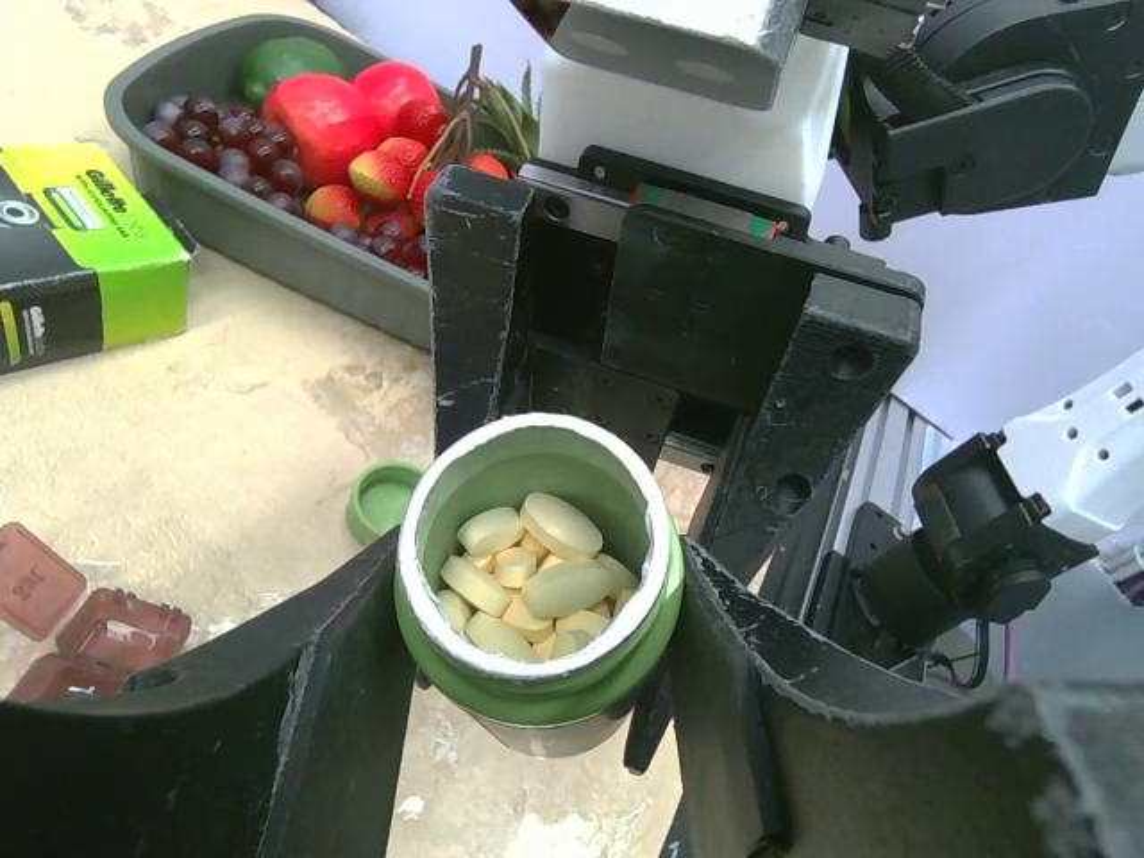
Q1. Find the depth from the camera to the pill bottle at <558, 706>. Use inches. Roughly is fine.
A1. Looks like 4 inches.

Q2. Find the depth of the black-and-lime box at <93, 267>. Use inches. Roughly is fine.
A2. Looks like 13 inches.

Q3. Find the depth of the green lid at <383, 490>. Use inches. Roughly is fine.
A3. Looks like 15 inches.

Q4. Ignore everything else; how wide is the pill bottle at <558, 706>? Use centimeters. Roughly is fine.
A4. Close to 5 centimeters.

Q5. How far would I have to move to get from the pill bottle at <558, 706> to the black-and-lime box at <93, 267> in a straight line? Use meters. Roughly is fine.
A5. My estimate is 0.34 meters.

